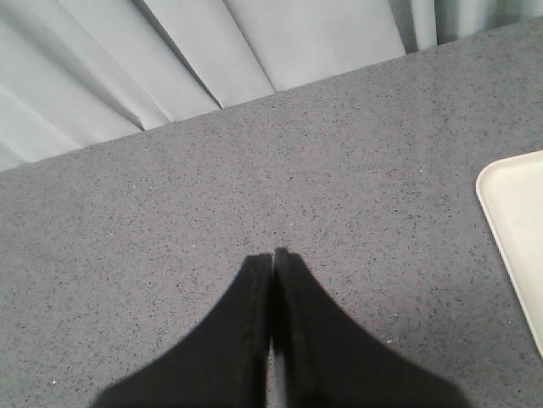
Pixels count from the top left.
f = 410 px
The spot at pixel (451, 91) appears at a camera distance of 525 mm.
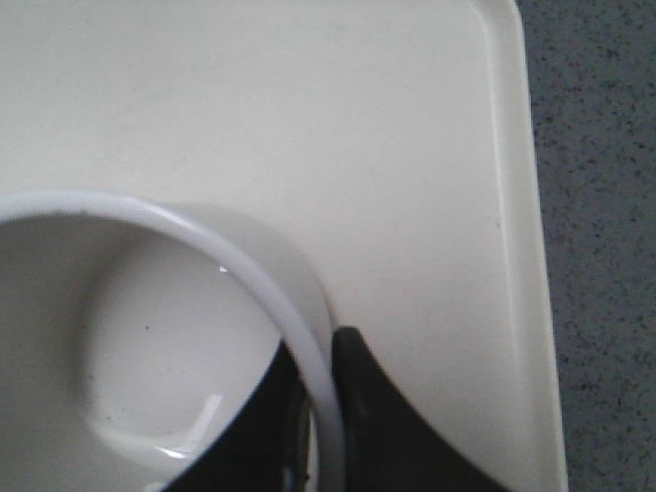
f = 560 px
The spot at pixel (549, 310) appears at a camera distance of 204 mm.
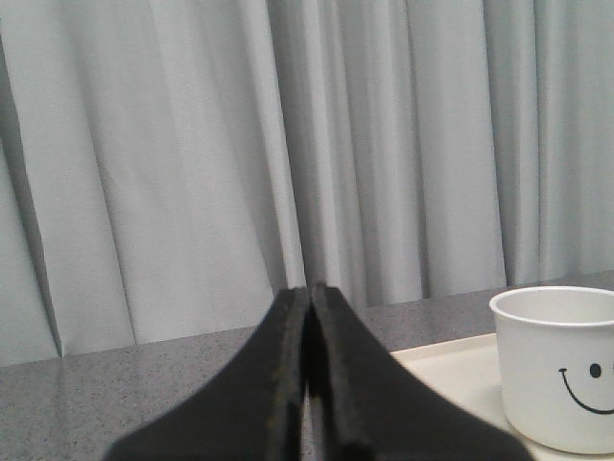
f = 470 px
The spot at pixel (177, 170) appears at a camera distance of 620 mm.
